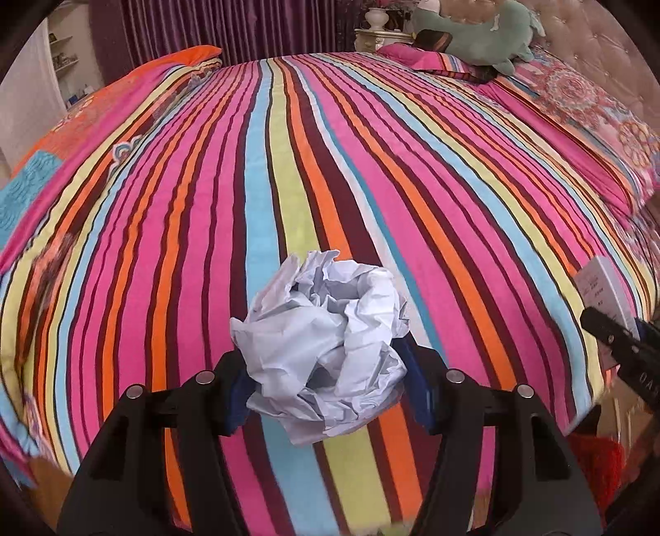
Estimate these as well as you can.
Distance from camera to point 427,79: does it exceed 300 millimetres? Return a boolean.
True
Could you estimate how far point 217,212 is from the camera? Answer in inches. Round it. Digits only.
10
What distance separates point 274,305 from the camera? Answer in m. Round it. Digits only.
0.08
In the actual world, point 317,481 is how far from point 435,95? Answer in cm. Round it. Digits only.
77
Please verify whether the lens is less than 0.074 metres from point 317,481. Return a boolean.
False
